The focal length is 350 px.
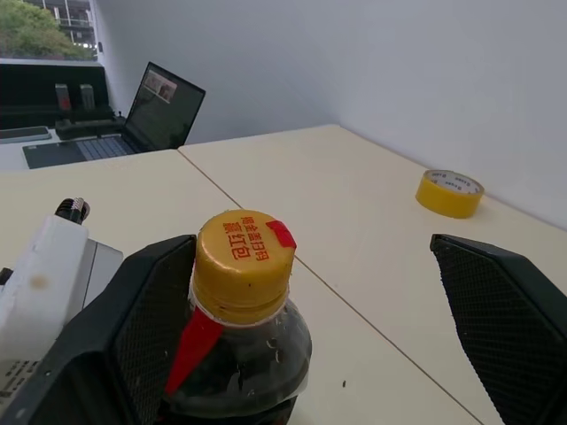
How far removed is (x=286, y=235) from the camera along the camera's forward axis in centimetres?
9.9

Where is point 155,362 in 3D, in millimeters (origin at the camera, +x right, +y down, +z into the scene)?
(-25, 31, 71)

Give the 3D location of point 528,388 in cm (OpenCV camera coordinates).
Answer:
(4.7, 3.3, 6.4)

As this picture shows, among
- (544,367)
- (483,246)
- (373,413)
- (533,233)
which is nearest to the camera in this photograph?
(544,367)

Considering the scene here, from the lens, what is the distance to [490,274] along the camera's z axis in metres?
0.076

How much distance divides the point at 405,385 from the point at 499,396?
0.726 ft

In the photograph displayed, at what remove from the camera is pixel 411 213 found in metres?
0.496

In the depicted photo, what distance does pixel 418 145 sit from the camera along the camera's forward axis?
65.9 centimetres

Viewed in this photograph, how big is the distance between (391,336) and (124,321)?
0.290 meters

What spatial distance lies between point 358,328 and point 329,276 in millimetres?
67

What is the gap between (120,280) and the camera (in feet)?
0.229

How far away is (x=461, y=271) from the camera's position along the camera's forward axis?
8.9cm

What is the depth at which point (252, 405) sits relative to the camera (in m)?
0.105

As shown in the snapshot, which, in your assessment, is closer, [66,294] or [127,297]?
[127,297]

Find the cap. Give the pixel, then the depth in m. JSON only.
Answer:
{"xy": [244, 251], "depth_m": 0.095}

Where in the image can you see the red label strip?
[190,350]

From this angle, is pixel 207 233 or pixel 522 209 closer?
pixel 207 233

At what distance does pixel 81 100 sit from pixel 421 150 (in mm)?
1420

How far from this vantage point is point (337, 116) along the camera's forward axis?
0.798 meters
